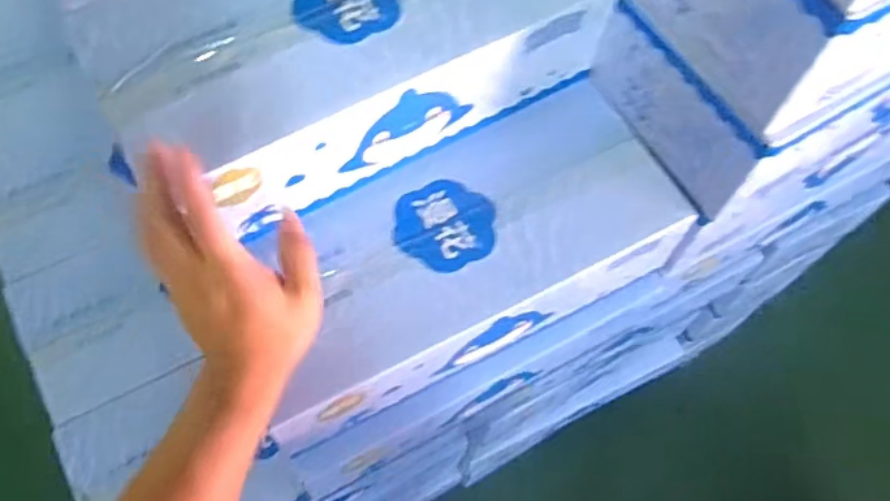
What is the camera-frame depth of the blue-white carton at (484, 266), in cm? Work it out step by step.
Edge pixels: (271, 435), (697, 217)
True span across the view ≈ 43.2 cm
Span in pixels = √((697 − 271)² + (435 − 217)²) = 479 px
Focal length ≈ 730 px
Distance from the camera = focal length × true span ÷ span in pixels = 730 × 43.2 ÷ 479 = 65.8 cm
